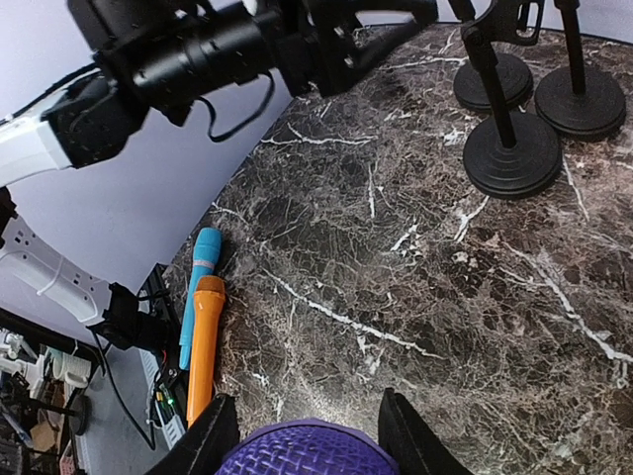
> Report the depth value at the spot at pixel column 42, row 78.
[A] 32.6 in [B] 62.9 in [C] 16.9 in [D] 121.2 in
[C] 16.9 in
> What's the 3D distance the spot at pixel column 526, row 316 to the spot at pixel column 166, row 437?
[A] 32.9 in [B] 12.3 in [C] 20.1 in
[C] 20.1 in
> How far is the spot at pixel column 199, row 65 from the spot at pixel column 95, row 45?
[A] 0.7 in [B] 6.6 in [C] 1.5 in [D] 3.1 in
[D] 3.1 in
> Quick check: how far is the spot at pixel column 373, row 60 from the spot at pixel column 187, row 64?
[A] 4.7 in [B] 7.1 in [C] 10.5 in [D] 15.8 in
[A] 4.7 in
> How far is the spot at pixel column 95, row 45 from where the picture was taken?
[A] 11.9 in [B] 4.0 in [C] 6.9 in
[C] 6.9 in
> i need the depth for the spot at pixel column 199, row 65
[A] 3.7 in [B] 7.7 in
[B] 7.7 in
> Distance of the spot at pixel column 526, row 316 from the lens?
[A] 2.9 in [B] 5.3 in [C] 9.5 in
[C] 9.5 in
